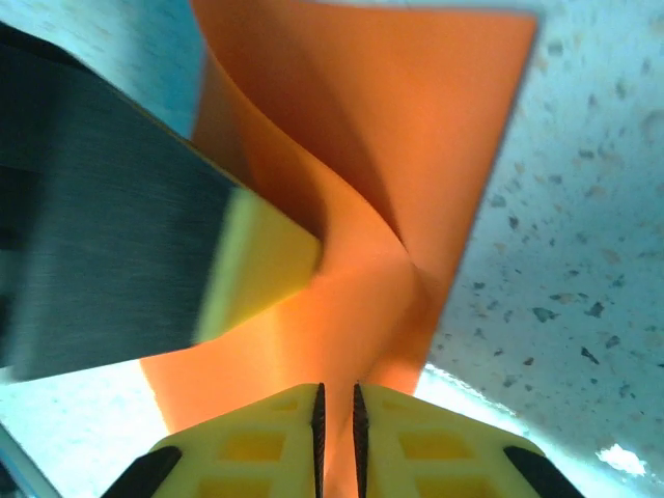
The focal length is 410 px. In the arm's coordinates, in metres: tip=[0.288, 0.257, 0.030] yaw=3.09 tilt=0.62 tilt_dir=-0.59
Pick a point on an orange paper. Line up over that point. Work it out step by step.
Orange paper: at (369, 113)
Spot straight below the gripper: (380, 368)
Error right in the image ≈ -0.004 m
Error up in the image ≈ 0.068 m
Image right, in the arm's axes = (cos(yaw), sin(yaw)) = (cos(3.09), sin(3.09)) = (-0.999, 0.052)
Image up, in the arm's axes = (-sin(yaw), cos(yaw)) = (-0.052, -0.999)
Move = error right * image right + error up * image up = -0.004 * (-0.999, 0.052) + 0.068 * (-0.052, -0.999) = (0.000, -0.068) m
Target = tip + move = (0.288, 0.257) + (0.000, -0.068) = (0.288, 0.189) m
Distance to move = sqrt(0.000^2 + (-0.068)^2) = 0.068 m
Lined up before the move (within 0.02 m)? 0.068 >= 0.02, so no
